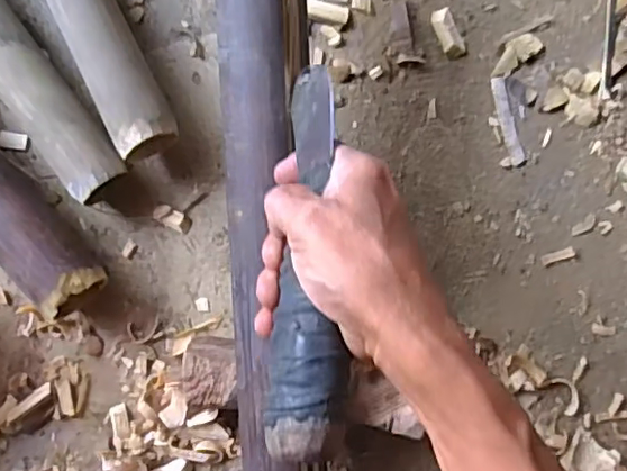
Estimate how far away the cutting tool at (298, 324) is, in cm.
31.8
